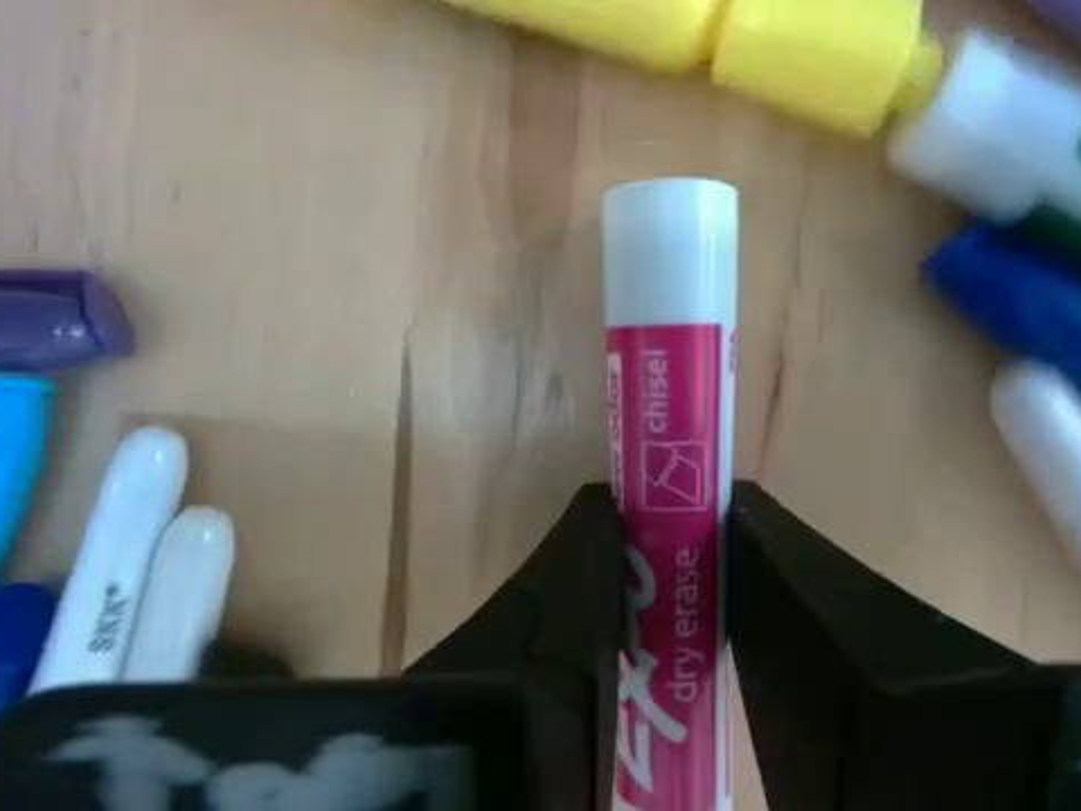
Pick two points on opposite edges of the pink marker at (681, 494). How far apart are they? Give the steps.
Physical size: about 1.5 cm
Edges: (613, 494), (730, 494)
Apparent size = 730 - 613 = 117 px
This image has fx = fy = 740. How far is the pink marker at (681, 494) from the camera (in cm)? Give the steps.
Distance from the camera = focal length * physical size / apparent size = 740 * 1.5 / 117 = 9.5 cm
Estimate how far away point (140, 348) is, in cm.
11.0
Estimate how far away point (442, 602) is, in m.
0.112
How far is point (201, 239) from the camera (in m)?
0.108
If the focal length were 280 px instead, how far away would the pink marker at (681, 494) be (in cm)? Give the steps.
Distance from the camera = focal length * physical size / apparent size = 280 * 1.5 / 117 = 3.6 cm
